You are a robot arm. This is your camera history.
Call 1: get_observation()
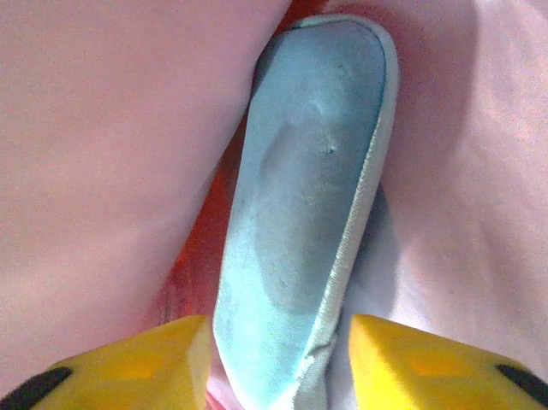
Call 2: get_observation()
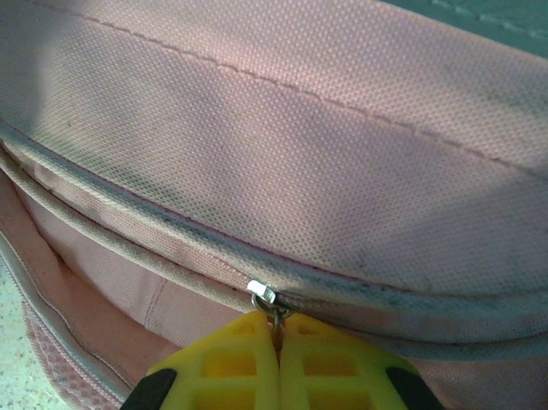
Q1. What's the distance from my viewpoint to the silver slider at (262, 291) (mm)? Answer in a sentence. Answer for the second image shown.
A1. The camera sees the silver slider at (262, 291) at a depth of 83 mm.

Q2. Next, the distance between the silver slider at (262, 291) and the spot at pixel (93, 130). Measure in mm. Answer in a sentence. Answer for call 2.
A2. From the silver slider at (262, 291) to the spot at pixel (93, 130) it is 62 mm.

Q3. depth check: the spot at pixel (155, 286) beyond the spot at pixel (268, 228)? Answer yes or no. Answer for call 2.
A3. yes

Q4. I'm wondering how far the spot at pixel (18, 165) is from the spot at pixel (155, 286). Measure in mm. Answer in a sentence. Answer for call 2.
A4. The real-world distance between the spot at pixel (155, 286) and the spot at pixel (18, 165) is approximately 60 mm.

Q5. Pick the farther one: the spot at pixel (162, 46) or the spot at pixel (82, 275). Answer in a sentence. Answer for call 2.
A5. Between the spot at pixel (82, 275) and the spot at pixel (162, 46), the one that lies farther from the camera is the spot at pixel (82, 275).

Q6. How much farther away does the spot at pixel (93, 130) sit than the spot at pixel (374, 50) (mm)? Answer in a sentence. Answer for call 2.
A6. The range offset of the spot at pixel (93, 130) beyond the spot at pixel (374, 50) is 22 mm.

